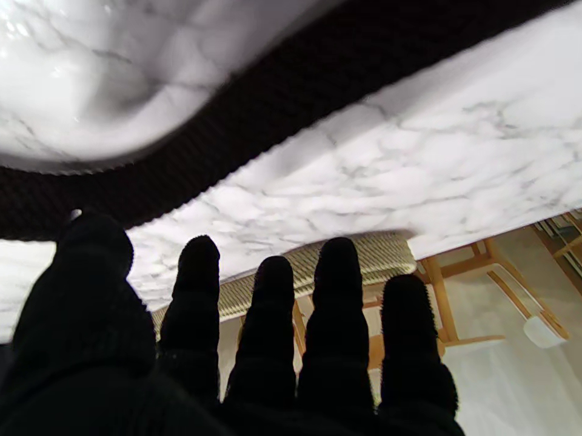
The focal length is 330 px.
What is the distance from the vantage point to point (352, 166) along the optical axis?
191 mm

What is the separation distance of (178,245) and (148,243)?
0.072ft

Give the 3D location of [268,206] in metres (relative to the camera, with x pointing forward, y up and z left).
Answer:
(0.211, 0.007, 0.015)

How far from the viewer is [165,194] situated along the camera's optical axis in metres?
0.14

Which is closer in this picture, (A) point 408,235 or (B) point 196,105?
(B) point 196,105

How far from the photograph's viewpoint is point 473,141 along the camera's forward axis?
0.20m

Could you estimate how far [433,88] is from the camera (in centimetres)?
14.8

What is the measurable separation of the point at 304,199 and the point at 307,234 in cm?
6.5

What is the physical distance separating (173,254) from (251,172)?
0.374ft

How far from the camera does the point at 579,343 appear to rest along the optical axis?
54.0 cm

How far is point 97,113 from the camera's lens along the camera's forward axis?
112mm

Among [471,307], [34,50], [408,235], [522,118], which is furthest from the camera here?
[471,307]

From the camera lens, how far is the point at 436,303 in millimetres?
626

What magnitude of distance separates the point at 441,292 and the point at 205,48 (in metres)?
0.63

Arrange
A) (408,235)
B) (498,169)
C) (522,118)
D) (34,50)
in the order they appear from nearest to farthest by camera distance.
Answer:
(34,50) → (522,118) → (498,169) → (408,235)

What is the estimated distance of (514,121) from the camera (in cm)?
18.7

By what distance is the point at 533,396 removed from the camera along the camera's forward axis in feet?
1.72

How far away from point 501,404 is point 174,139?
2.086 ft

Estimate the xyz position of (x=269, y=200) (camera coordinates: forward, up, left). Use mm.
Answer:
(204, 10, 14)

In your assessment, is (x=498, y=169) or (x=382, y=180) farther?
(x=498, y=169)

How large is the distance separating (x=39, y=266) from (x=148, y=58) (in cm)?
18.9

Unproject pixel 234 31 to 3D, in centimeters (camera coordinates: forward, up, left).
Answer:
(10.0, 5.5, 1.7)

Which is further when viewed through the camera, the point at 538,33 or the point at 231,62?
the point at 538,33
